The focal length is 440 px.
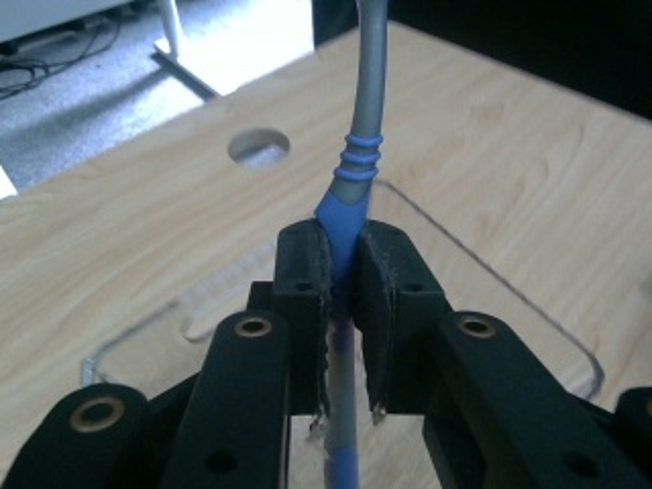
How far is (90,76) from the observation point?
153.1 centimetres

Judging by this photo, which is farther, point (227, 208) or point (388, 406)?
point (227, 208)

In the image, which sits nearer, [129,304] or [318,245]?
[318,245]

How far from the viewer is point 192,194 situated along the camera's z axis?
31.5 centimetres

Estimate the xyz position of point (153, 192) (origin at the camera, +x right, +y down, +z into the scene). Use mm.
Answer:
(-126, -38, 315)

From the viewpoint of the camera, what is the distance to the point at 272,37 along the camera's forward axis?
5.715ft

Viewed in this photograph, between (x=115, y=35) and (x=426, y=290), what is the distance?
2.065m

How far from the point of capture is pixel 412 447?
0.206 m

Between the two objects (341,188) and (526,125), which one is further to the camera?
(526,125)

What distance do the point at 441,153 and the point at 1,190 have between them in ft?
4.018

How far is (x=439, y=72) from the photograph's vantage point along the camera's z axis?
43.3 centimetres

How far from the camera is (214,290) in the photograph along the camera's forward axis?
0.262 meters

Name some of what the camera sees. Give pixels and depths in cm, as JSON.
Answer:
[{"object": "fork", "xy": [355, 184], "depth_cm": 9.9}]

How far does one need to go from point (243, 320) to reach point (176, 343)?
0.597 ft

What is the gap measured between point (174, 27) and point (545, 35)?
1.158 meters

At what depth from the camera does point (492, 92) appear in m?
0.410

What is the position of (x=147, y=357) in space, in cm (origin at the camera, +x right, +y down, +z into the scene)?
(-9.6, 6.1, 23.1)

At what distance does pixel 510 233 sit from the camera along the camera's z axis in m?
0.297
